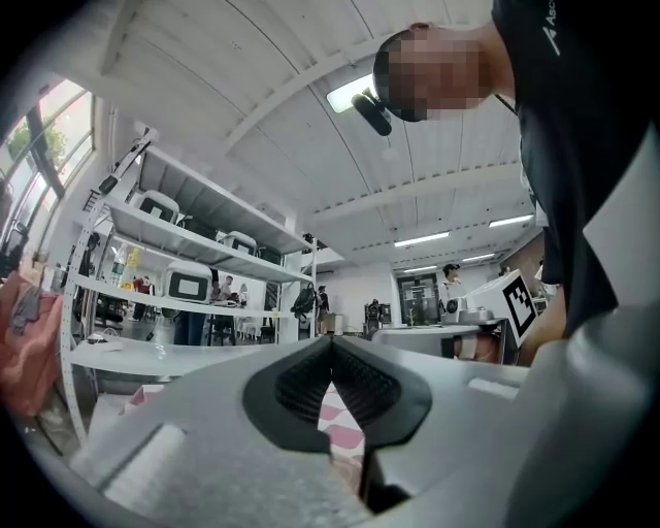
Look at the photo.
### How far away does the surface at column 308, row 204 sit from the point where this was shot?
3.02 meters

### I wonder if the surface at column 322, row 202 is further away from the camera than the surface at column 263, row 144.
yes

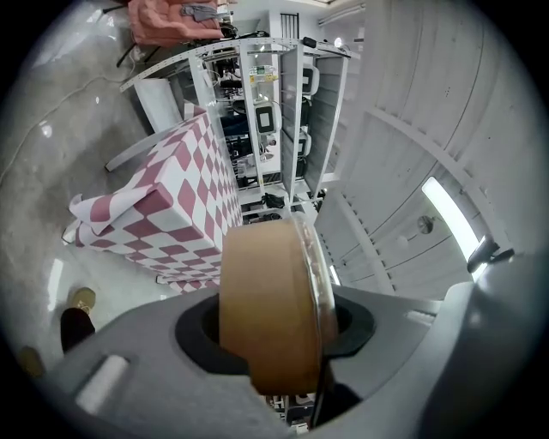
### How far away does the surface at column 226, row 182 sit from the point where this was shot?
0.81 meters

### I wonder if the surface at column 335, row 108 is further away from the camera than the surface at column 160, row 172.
yes

